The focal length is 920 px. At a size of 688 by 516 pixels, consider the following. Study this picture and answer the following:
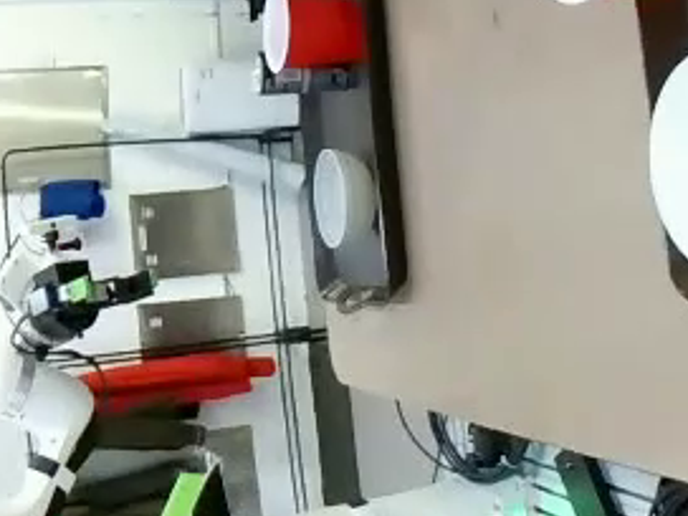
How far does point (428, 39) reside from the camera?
868 mm

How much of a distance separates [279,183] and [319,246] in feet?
11.220

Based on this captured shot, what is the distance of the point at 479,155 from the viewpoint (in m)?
0.790

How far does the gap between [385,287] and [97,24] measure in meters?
4.008

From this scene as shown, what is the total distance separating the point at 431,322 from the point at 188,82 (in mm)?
3614

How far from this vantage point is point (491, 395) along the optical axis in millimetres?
818

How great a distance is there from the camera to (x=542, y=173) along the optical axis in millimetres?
691

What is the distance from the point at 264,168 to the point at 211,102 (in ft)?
1.499

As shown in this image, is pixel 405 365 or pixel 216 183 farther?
pixel 216 183

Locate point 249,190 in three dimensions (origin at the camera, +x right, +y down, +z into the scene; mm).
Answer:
(-478, -332, 4577)

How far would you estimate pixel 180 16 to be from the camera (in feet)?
15.335

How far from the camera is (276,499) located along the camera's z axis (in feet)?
14.945

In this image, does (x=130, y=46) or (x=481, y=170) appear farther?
(x=130, y=46)

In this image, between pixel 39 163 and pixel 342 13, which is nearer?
pixel 342 13

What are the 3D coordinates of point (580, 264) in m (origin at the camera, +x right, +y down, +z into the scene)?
(0.171, 0.005, 0.652)

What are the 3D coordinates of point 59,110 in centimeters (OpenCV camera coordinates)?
(-146.5, -73.9, 451.2)

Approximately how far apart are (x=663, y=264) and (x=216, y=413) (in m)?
4.096

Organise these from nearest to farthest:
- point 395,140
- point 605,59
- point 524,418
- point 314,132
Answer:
point 605,59 < point 524,418 < point 395,140 < point 314,132

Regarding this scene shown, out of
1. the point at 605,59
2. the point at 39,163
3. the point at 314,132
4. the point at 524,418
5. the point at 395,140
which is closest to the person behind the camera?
the point at 605,59

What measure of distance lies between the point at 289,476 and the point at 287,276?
39.78 inches

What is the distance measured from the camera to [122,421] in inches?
170.98

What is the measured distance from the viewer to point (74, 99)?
14.852 feet

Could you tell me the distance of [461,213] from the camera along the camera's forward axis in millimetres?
842
